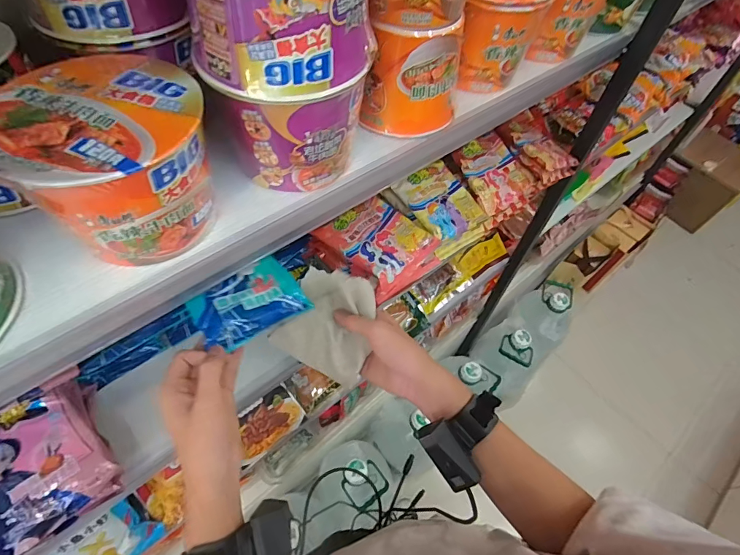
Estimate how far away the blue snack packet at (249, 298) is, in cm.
46.9
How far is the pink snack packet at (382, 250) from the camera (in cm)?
63.1
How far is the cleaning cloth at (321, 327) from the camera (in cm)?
50.1
